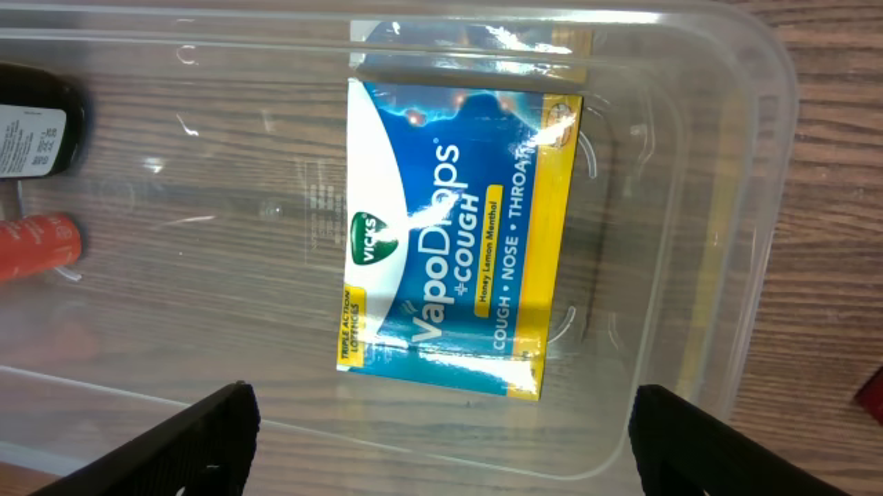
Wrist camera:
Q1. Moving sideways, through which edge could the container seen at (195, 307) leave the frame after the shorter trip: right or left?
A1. left

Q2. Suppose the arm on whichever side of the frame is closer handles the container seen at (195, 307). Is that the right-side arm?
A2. no

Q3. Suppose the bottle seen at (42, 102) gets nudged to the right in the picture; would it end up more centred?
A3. yes

